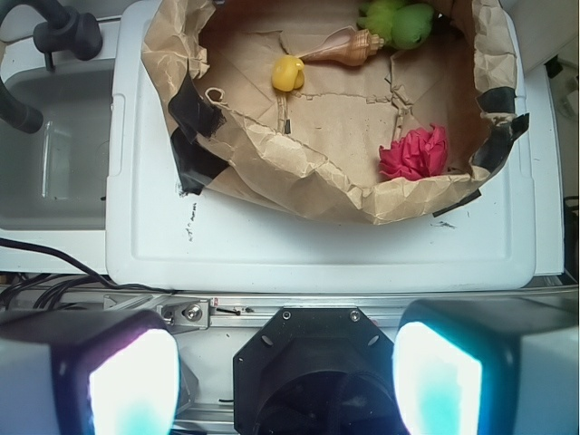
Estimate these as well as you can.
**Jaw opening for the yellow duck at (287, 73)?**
Around 2.8 centimeters across.

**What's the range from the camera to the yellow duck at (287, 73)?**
Approximately 26.5 centimeters.

